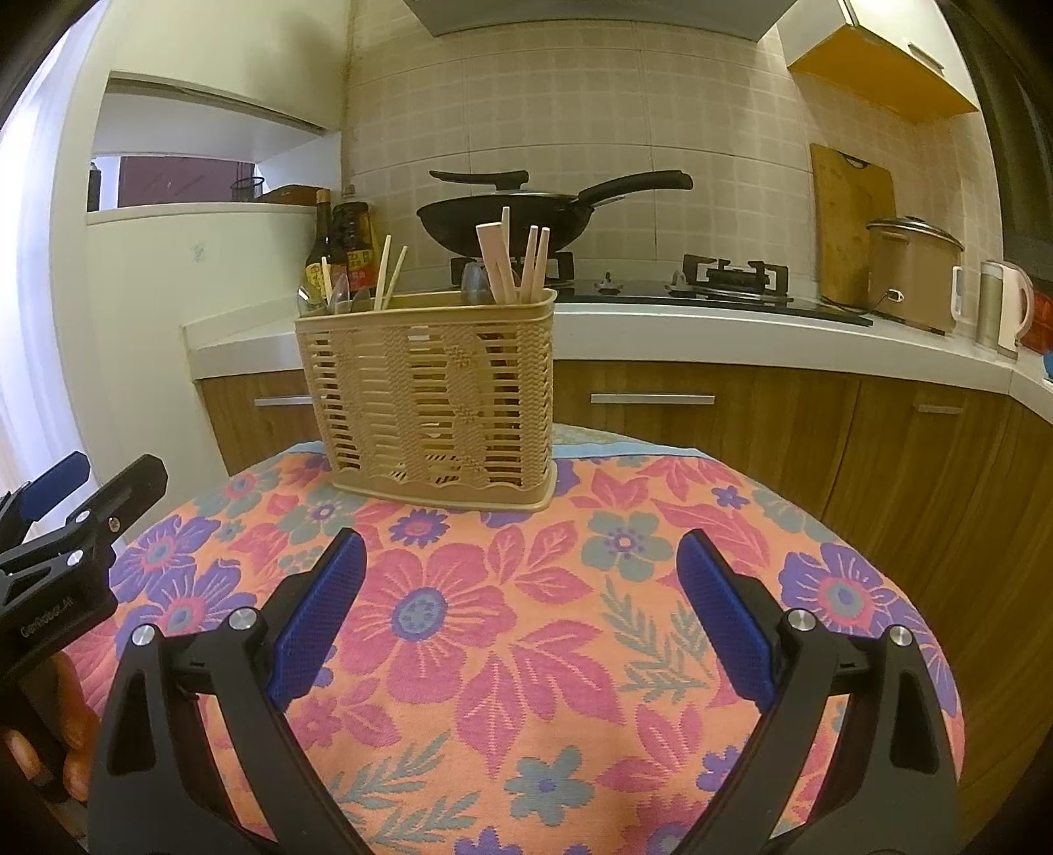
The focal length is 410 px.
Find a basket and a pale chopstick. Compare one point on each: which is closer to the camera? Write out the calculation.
Basket: pixel (429, 393), depth ≈ 25.5 cm
Pale chopstick: pixel (385, 295), depth ≈ 29.9 cm
Depths: 25.5 < 29.9
Answer: basket
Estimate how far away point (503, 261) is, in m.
0.204
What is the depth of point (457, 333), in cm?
23.3
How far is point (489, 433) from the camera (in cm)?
26.5
